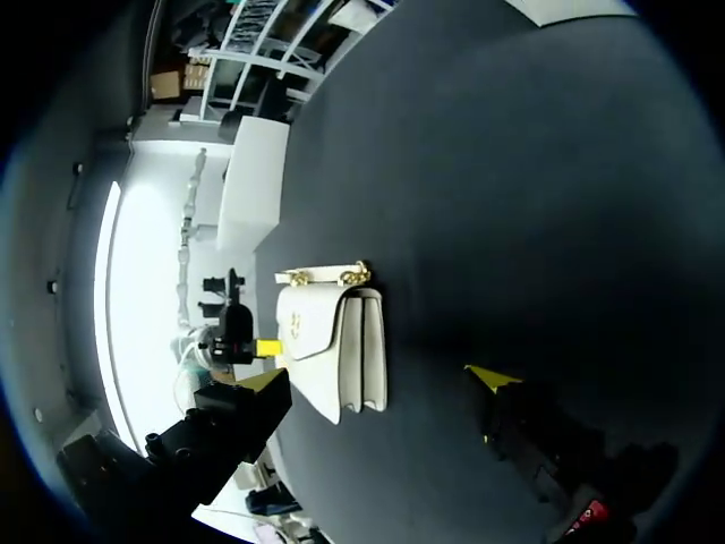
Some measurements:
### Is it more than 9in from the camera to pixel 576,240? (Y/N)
N.

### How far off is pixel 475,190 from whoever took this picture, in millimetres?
I'd estimate 158mm.

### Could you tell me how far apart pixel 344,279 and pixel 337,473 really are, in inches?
Roughly 13.9in in a straight line.

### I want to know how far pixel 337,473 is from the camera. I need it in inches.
It's about 12.5in away.

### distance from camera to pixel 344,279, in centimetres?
Approximately 23.4cm.

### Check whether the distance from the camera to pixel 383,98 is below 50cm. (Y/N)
Y.

